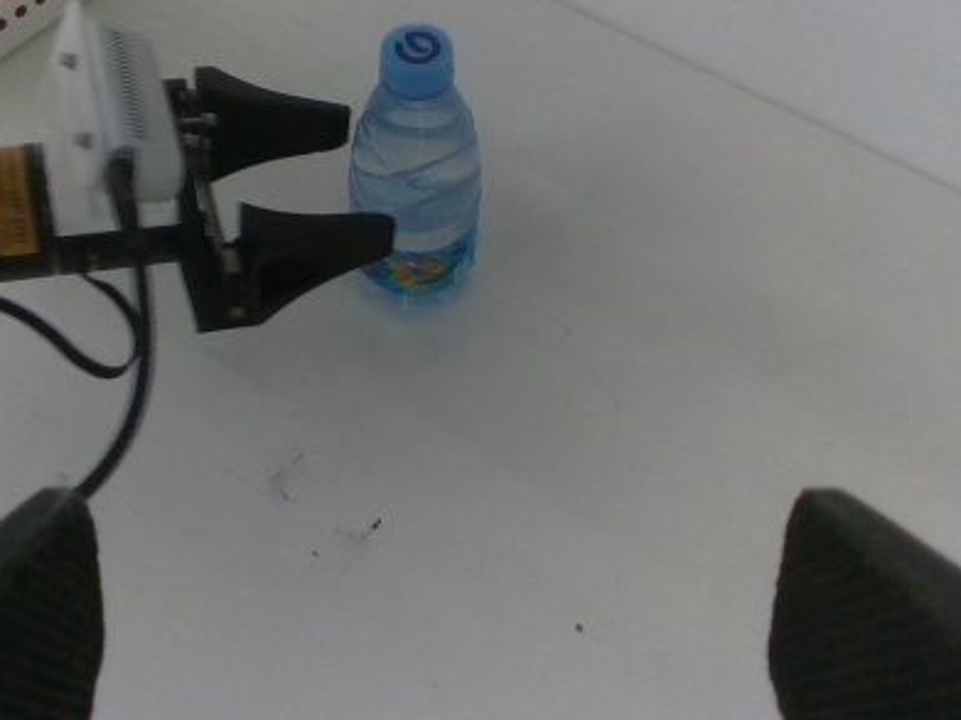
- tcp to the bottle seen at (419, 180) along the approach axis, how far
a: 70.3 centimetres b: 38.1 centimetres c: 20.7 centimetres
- b: 38.1 centimetres
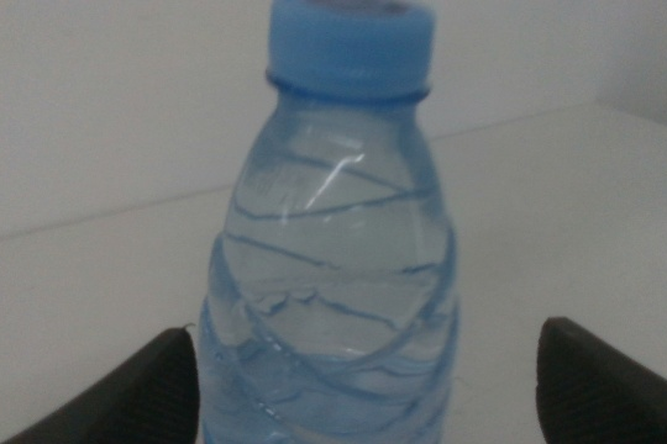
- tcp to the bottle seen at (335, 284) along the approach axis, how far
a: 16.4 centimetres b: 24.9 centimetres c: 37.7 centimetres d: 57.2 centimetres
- a: 16.4 centimetres
